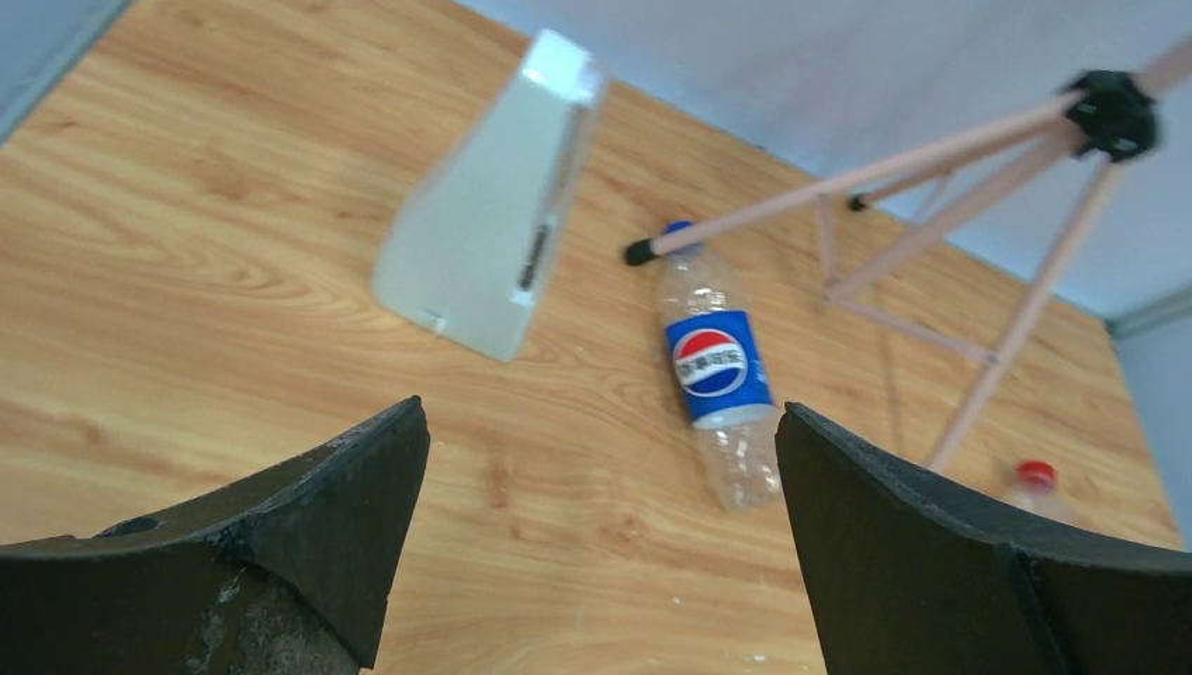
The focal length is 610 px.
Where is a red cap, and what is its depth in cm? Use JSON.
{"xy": [1036, 471], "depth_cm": 56.0}
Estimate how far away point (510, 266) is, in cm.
34.3
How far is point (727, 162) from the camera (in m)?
0.622
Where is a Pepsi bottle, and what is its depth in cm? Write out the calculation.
Position in the image: (706, 319)
Edges: (683, 250), (759, 504)
Apparent size = √((759 - 683)² + (504 - 250)²) = 265 px
Real size ≈ 20.3 cm
Depth = focal length × real size / apparent size = 610 × 20.3 / 265 = 46.7 cm
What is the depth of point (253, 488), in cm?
9.0
